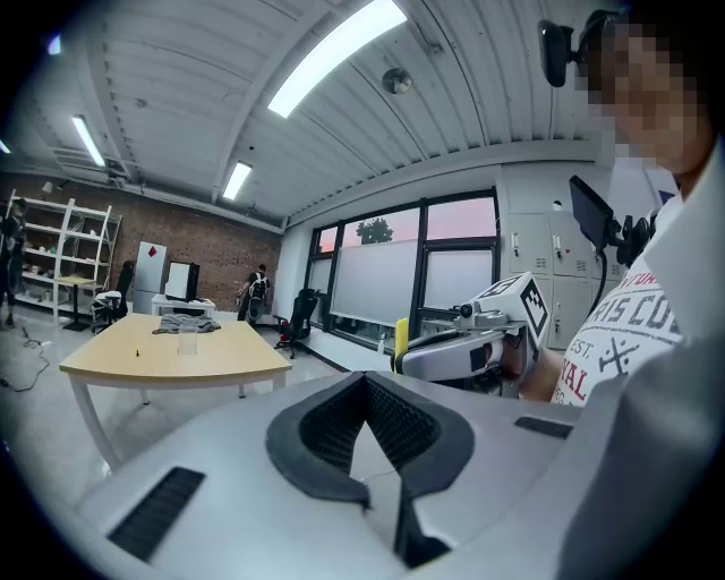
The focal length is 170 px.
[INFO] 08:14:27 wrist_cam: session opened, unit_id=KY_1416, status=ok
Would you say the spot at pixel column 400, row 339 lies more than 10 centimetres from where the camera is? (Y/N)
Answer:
Y.
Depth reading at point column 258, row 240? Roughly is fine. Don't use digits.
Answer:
Three hundred ninety-six centimetres.
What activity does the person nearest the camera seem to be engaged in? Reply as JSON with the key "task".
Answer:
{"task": "operating hand-held grippers while wearing head-mounted gear"}
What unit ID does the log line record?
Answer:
KY_1416
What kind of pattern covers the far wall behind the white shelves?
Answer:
Brick pattern
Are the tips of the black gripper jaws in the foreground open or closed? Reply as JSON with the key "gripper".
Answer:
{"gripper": "closed"}
